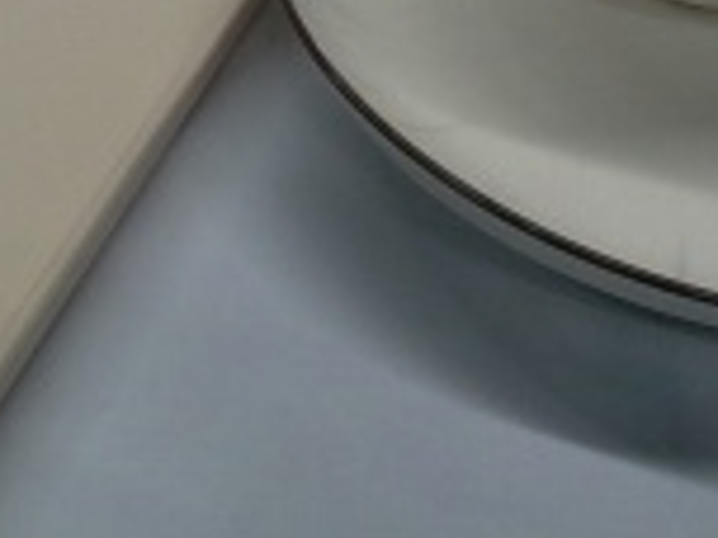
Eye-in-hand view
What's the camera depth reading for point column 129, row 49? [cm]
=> 20.7 centimetres
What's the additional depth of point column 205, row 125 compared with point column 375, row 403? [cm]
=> 3.3 centimetres
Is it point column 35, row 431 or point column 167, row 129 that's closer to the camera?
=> point column 35, row 431
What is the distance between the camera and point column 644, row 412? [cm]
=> 16.5 centimetres
